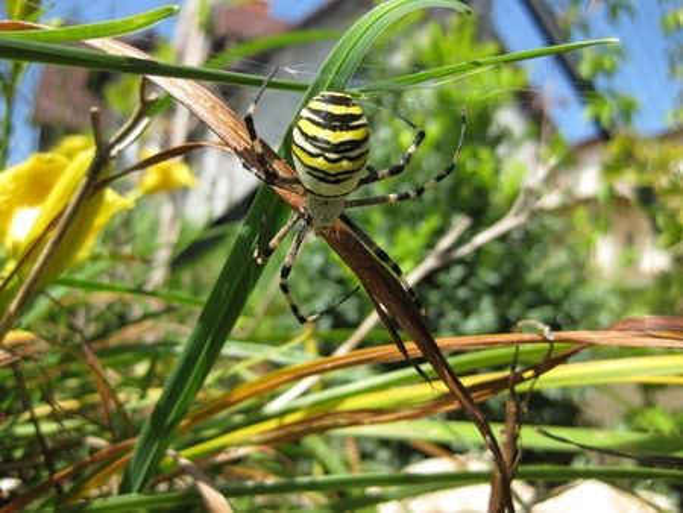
Input: Would you mind estimating how wide the spider @ <331, 176> is?
A) 0.05 m B) 0.03 m C) 0.08 m
Output: B
Input: Give me the depth of the spider @ <331, 176>.
A) 0.18 m B) 0.37 m C) 0.76 m D) 1.57 m
Output: A
